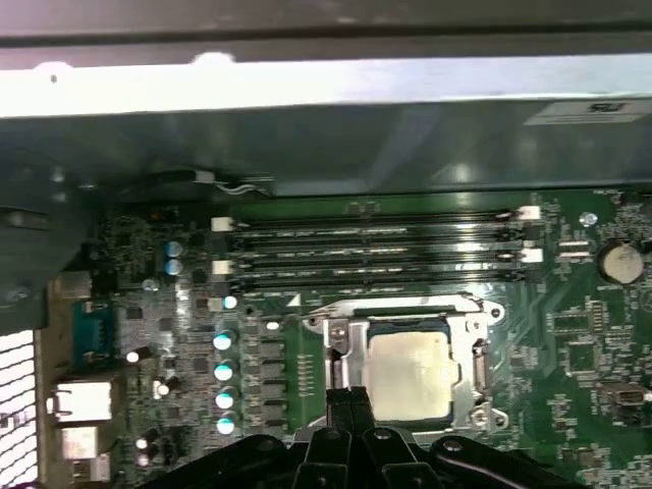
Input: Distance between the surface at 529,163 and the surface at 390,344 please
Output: About 10.2 centimeters
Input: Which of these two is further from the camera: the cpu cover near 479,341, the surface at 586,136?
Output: The cpu cover near 479,341
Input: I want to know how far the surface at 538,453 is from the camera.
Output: About 20.8 centimeters
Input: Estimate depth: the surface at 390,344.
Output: About 19.9 centimeters
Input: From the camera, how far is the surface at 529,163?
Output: About 15.4 centimeters
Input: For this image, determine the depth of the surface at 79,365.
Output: About 19.1 centimeters
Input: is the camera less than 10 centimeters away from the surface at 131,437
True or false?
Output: False
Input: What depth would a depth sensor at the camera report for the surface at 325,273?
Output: About 20.6 centimeters
